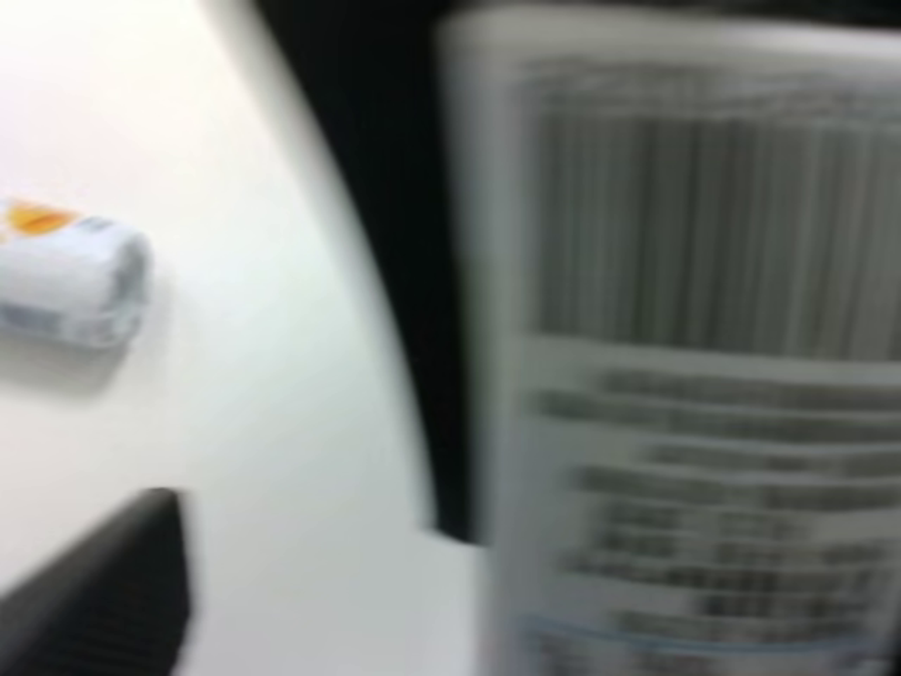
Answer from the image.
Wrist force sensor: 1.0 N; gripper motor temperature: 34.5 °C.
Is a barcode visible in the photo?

Yes, it is.

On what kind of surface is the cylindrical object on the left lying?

It is lying on a plain white surface.

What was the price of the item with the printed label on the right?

The price of that item cannot be determined from the photo.

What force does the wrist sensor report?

1.0 N.

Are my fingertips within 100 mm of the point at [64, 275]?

no

